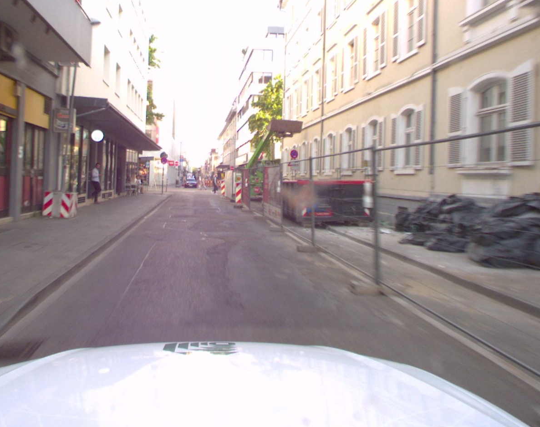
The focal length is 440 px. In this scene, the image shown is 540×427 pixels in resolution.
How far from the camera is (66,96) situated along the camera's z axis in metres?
13.4

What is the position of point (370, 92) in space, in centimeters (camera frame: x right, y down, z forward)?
(392, -490, 1858)

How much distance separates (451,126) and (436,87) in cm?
153

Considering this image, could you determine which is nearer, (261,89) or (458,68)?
(458,68)

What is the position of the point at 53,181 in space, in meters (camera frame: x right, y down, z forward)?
(-6.99, -1.01, 13.23)

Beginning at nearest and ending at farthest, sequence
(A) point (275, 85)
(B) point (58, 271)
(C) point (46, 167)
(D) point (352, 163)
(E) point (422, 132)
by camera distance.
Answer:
1. (B) point (58, 271)
2. (C) point (46, 167)
3. (E) point (422, 132)
4. (D) point (352, 163)
5. (A) point (275, 85)

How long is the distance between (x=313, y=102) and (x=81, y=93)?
15546 mm

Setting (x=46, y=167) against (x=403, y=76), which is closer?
(x=46, y=167)

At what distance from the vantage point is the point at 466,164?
12363mm

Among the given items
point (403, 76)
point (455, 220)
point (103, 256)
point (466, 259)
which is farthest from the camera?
point (403, 76)

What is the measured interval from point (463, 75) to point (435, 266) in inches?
244

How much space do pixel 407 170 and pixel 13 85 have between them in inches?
486

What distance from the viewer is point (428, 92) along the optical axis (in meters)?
14.4

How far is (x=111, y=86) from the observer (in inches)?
812

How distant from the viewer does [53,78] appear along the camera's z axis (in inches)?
494

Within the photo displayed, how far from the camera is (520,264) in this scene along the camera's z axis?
8855mm

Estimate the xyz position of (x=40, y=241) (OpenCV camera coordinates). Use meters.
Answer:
(-4.72, 0.58, 8.47)

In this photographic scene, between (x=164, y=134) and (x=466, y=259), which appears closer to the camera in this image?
(x=466, y=259)

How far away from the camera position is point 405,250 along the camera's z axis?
35.1ft

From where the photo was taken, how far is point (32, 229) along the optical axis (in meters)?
9.73

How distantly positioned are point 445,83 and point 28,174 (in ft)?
40.0

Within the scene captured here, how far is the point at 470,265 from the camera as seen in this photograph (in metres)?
9.04

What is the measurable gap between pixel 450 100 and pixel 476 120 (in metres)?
1.07
